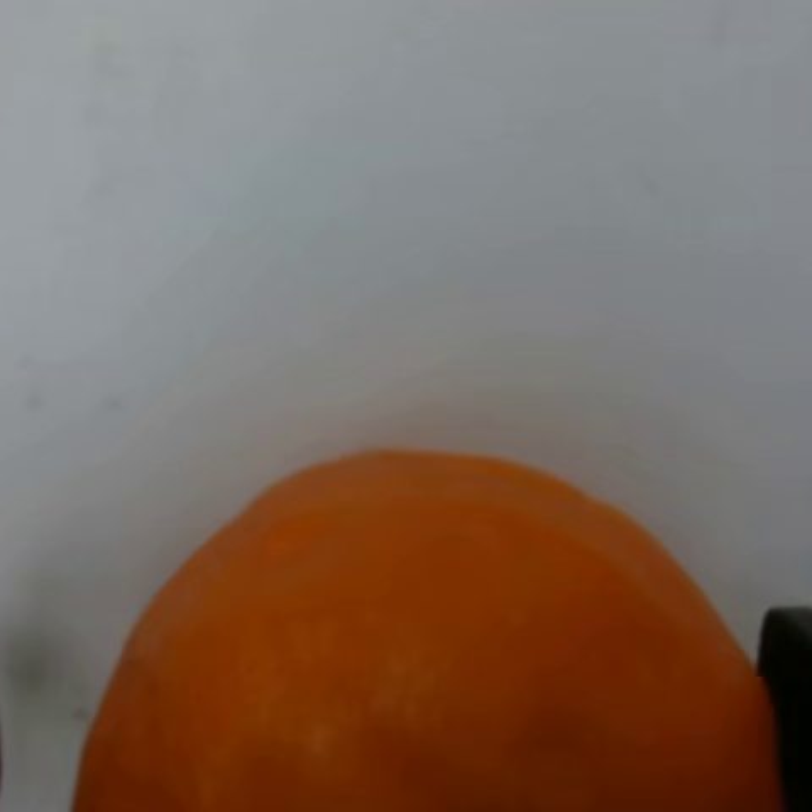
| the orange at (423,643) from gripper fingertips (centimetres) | 3.6 |
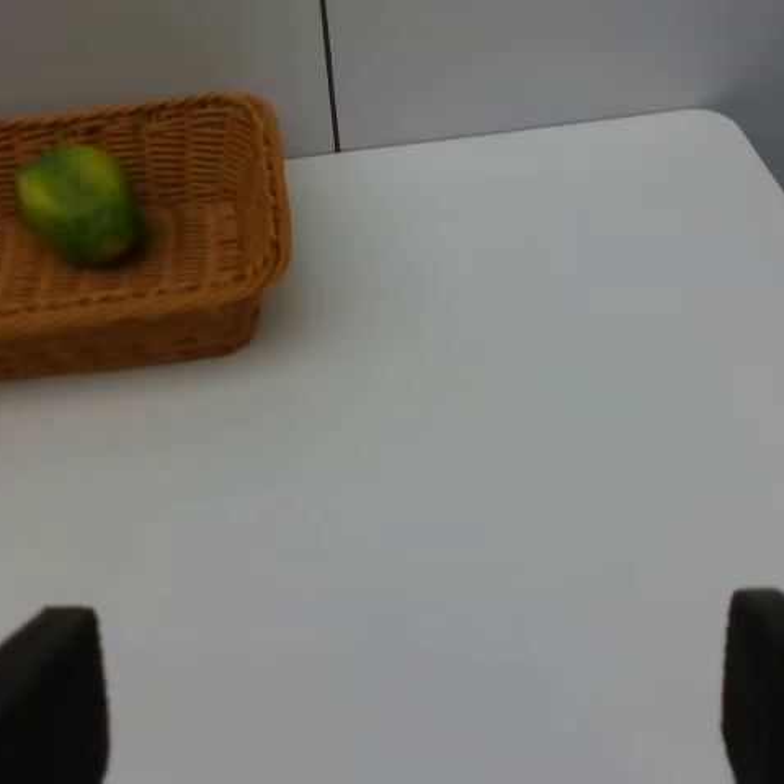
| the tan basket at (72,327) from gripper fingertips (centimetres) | 39.5 |
